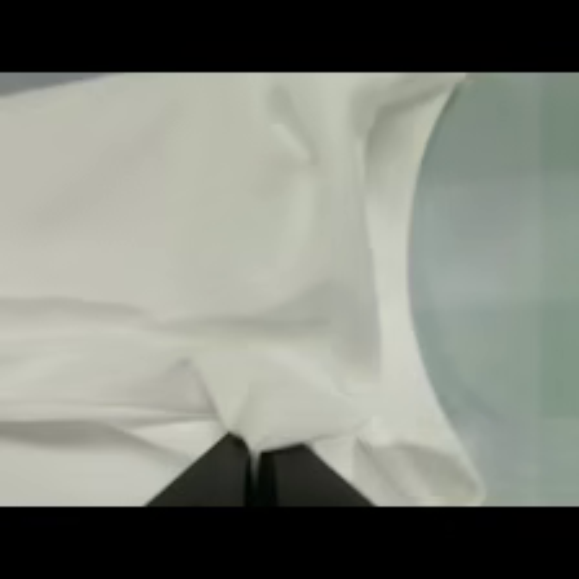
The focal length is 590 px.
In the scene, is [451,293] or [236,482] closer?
[236,482]

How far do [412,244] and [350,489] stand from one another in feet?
0.309

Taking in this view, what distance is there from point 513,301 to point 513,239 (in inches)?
0.81

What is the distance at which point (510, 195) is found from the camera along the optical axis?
0.186m

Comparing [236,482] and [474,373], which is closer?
[236,482]

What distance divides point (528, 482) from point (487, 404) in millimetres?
34

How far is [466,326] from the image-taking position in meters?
0.202

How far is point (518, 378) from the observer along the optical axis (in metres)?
0.203

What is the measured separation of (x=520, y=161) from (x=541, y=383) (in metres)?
0.075

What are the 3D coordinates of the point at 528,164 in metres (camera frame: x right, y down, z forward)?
(0.085, -0.048, 0.181)

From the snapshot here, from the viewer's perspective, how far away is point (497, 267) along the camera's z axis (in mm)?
193

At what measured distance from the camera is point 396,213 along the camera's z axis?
198mm

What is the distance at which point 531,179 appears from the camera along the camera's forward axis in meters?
0.183

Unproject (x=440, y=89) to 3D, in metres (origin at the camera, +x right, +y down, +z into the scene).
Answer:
(0.058, -0.071, 0.181)

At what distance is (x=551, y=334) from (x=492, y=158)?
0.061m

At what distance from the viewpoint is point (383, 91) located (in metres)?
0.185

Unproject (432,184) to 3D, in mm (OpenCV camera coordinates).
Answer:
(58, -44, 191)

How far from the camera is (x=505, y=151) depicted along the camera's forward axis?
18.4 centimetres

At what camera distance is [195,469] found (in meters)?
0.150
